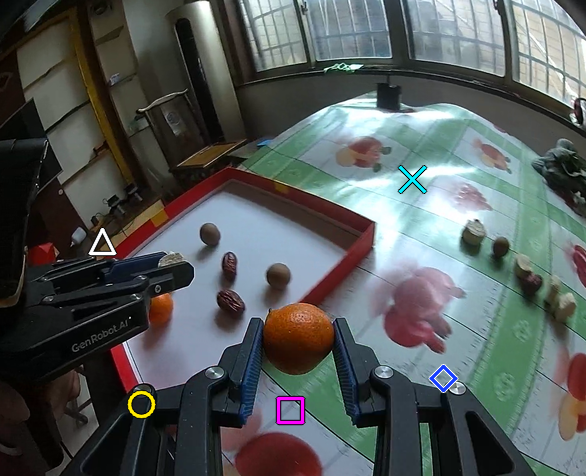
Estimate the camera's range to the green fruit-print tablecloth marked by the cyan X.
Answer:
32.9 cm.
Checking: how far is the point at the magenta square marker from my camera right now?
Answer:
13.8 cm.
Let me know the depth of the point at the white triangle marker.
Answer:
133.9 cm.
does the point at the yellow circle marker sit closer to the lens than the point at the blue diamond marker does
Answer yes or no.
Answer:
Yes.
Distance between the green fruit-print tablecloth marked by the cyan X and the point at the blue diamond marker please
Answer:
28.1 cm.
